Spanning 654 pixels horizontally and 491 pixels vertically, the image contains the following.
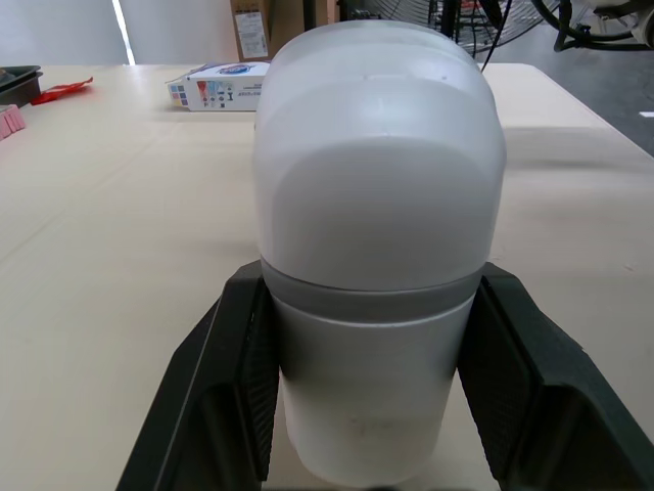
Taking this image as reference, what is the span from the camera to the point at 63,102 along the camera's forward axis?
18.23 inches

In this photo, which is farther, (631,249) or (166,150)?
(166,150)

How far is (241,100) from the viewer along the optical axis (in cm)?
40.0

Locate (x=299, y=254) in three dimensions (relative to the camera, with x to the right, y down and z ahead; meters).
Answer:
(-0.004, 0.001, 0.064)

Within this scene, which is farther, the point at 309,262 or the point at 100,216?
the point at 100,216

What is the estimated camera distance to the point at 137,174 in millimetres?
287

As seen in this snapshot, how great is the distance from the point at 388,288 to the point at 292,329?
20 millimetres

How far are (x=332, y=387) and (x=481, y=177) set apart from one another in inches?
1.83

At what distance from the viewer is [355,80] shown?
63 millimetres

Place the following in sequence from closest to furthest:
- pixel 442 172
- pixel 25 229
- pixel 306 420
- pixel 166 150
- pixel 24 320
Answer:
1. pixel 442 172
2. pixel 306 420
3. pixel 24 320
4. pixel 25 229
5. pixel 166 150

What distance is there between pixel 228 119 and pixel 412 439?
1.206ft

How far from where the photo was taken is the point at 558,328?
0.065m

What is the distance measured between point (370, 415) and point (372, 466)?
1.7cm

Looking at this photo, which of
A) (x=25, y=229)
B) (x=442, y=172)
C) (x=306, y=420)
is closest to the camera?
(x=442, y=172)

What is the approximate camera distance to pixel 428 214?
0.060 m

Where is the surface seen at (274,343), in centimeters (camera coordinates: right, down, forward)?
(-1.0, 1.9, 7.8)

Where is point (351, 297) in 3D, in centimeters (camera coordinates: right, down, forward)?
(0.4, 0.8, 6.4)

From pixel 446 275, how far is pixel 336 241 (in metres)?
0.019

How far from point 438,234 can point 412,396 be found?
0.035m

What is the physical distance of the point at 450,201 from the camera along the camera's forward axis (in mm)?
60

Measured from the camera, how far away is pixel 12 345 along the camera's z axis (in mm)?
155

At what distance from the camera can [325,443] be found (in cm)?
8.7

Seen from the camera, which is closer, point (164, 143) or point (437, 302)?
point (437, 302)
